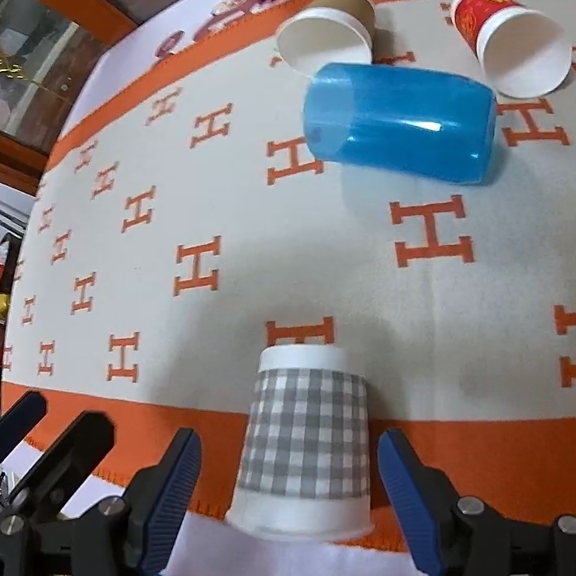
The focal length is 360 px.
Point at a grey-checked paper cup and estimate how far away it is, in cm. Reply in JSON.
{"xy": [305, 453], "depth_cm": 14.6}
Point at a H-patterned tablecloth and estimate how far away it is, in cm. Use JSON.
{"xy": [229, 216], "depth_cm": 26.4}
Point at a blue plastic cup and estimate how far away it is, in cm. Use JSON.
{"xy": [401, 125], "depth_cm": 16.1}
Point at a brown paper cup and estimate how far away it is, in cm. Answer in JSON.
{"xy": [330, 30], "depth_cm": 19.2}
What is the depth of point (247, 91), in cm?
28.5
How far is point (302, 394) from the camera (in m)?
0.156
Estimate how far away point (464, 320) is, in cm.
17.8
